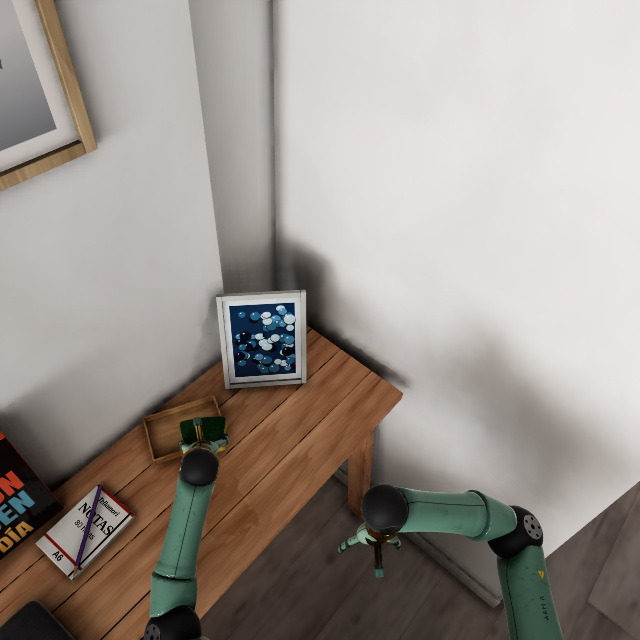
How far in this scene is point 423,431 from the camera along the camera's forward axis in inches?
53.42

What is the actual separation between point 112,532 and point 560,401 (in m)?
0.876

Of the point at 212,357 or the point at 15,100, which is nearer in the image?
the point at 15,100

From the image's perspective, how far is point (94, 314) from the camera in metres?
0.892

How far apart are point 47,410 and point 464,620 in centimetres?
137.5

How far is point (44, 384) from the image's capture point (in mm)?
890

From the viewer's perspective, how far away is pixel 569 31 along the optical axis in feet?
2.094

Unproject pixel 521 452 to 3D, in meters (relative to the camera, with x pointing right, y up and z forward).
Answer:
(0.437, -0.287, 1.142)

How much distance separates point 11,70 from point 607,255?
2.633 ft

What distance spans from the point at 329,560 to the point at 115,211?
1.344 metres

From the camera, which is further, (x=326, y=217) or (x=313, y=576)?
(x=313, y=576)

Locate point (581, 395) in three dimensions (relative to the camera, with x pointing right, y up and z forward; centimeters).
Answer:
(46.8, -13.5, 94.2)

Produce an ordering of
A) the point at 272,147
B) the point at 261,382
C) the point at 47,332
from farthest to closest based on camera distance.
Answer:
the point at 261,382 > the point at 272,147 > the point at 47,332

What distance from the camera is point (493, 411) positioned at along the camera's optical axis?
112.8 cm

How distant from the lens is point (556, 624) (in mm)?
745

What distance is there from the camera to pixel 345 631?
1575 mm

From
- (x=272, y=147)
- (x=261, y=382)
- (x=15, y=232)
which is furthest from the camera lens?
(x=261, y=382)

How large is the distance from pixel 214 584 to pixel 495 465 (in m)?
0.676

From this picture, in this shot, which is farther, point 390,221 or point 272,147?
point 272,147

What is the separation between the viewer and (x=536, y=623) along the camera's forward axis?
2.425ft

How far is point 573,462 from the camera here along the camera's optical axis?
1052mm

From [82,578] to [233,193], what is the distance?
786 millimetres

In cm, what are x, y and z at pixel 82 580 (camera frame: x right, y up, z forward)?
(-42.7, -46.8, 94.7)
